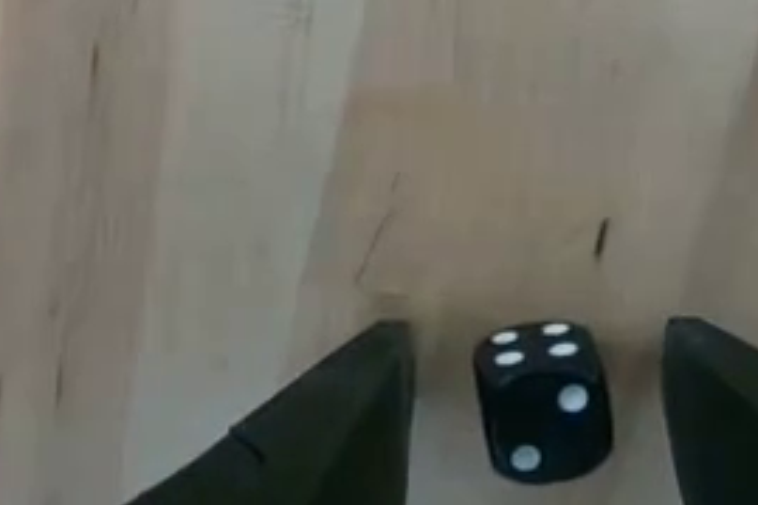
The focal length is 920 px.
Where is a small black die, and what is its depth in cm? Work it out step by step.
Pixel: (539, 407)
Edge pixels: (531, 322), (558, 481)
Apparent span = sqrt((558 - 531)**2 + (481 - 322)**2) = 161 px
Actual span ~ 1.9 cm
Distance from the camera = focal length * actual span / apparent span = 920 * 1.9 / 161 = 10.9 cm
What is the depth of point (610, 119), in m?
0.106
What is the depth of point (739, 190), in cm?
10.9
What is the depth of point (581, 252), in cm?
10.9
